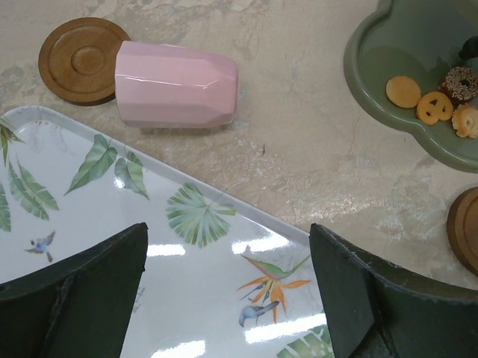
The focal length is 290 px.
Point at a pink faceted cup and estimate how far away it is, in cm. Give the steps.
Location: (169, 86)
Endpoints: (115, 82), (236, 93)
Span in the image = sqrt((236 - 115)**2 + (93 - 82)**2) = 121 px
Real span ~ 10.9 cm
Distance = focal length * real span / span in the image = 290 * 10.9 / 121 = 26.1 cm
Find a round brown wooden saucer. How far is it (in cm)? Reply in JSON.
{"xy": [77, 59], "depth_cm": 33.8}
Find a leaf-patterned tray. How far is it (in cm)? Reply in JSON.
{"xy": [229, 290], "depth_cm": 29.7}
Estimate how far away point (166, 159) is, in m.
0.328
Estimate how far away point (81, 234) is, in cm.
30.1
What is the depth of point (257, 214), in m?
0.309
